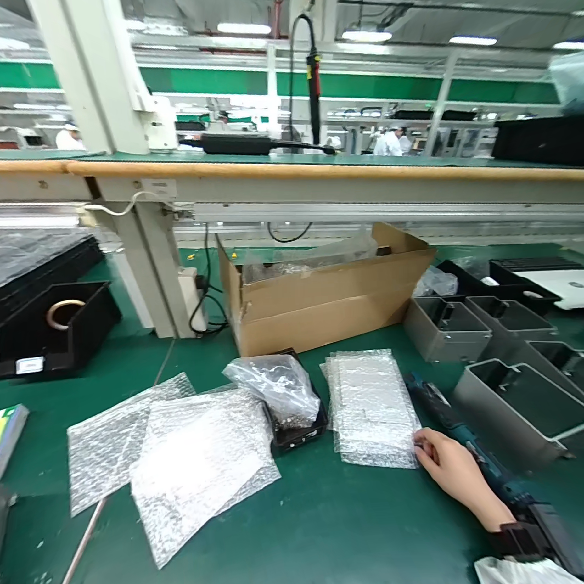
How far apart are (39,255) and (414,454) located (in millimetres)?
1146

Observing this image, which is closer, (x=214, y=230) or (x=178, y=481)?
(x=178, y=481)

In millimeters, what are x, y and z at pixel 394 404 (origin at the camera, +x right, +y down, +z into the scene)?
(210, 229, 501)

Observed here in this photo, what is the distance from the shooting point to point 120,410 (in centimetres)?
49.0

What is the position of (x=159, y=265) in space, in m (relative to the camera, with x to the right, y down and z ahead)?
(-0.298, -0.060, 0.553)

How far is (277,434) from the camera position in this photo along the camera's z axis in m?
0.457

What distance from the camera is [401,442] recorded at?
0.445 meters

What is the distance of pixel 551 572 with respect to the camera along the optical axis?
281 mm

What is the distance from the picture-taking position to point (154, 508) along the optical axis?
36.3 cm

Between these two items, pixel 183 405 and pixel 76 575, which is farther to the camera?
pixel 183 405

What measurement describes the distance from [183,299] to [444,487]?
619mm

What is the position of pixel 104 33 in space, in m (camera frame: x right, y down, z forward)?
(-0.273, -0.377, 0.357)

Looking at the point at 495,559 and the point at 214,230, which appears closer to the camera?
the point at 495,559

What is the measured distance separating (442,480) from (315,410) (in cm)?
22.7

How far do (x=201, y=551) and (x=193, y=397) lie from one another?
237 mm

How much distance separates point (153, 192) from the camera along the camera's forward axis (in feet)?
1.235

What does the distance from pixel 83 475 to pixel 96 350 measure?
33.1 cm

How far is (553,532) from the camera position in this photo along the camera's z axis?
12.52 inches

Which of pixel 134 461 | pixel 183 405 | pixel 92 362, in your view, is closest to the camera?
pixel 134 461

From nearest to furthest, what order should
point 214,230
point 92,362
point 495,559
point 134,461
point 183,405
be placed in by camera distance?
1. point 495,559
2. point 134,461
3. point 183,405
4. point 92,362
5. point 214,230

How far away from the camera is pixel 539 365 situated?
20.44 inches

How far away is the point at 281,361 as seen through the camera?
0.441 m

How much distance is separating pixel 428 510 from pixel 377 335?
1.459 ft
